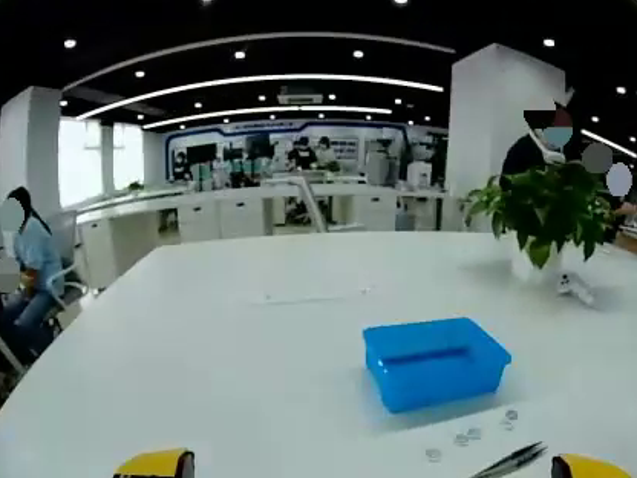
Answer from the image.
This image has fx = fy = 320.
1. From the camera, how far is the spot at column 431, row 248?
Close to 99.4 centimeters.
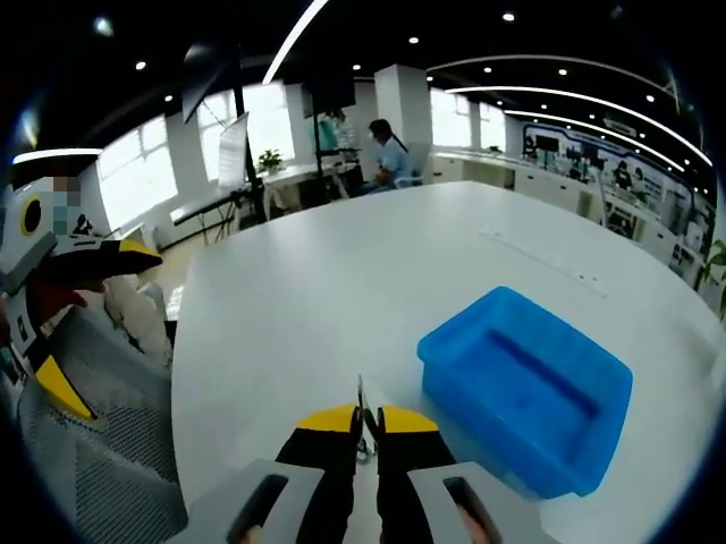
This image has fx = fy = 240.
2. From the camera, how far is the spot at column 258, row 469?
Close to 4.8 centimeters.
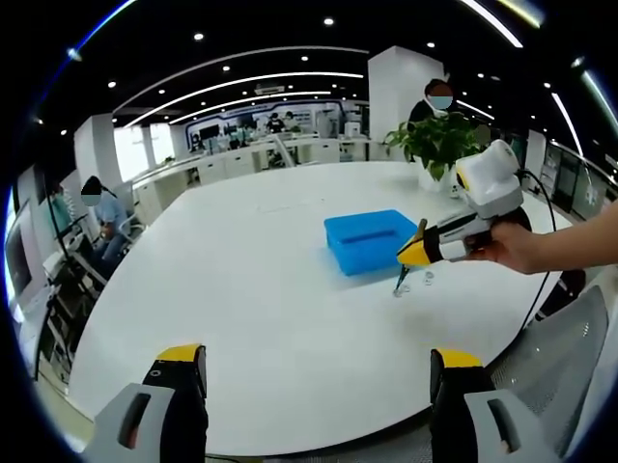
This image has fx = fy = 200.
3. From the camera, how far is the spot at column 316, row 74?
Close to 353.1 centimeters.
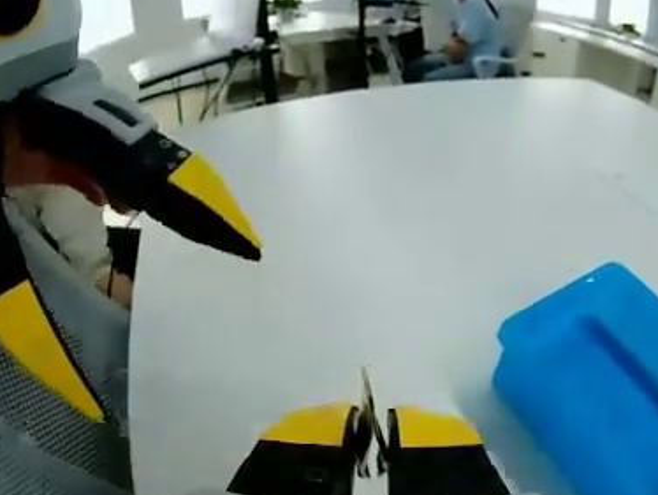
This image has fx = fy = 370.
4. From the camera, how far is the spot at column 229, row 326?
Close to 27.2 centimeters.
